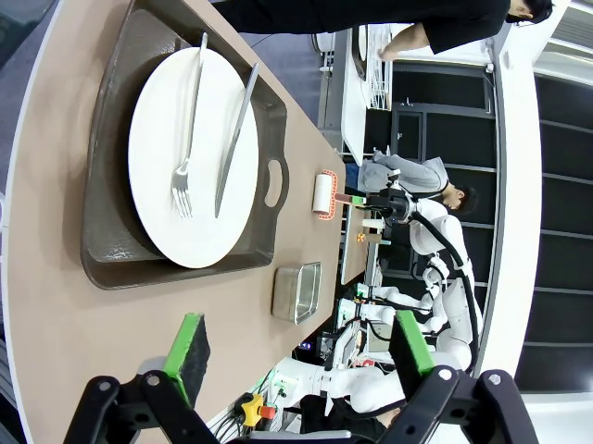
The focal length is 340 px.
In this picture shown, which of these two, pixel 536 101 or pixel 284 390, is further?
pixel 536 101

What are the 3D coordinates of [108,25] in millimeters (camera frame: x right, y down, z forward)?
(-170, -184, 233)

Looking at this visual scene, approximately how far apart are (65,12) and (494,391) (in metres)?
0.354

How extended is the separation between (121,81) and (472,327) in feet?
3.345

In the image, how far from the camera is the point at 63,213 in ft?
0.744

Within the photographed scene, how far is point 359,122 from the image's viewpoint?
1617 millimetres

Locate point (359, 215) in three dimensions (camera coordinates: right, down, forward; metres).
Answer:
(0.513, -0.088, 2.647)

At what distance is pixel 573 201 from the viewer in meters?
3.285

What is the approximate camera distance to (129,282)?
0.895 feet

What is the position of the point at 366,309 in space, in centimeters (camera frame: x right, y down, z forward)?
(50.8, 59.1, 232.9)

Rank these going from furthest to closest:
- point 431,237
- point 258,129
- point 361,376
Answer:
point 361,376 → point 431,237 → point 258,129

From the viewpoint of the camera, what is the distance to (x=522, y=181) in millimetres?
3515

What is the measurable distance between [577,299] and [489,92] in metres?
3.077

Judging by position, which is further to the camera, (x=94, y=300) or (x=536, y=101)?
(x=536, y=101)

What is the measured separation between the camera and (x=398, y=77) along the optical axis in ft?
14.637

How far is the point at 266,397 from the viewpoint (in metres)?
1.066

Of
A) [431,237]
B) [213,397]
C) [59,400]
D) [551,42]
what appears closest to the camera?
[59,400]

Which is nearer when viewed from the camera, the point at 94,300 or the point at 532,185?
the point at 94,300

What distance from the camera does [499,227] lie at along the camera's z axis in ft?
12.088

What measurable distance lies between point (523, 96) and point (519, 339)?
10.309 ft

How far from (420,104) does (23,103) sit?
4.861 m

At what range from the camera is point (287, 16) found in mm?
943

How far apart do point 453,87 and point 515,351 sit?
3708 mm
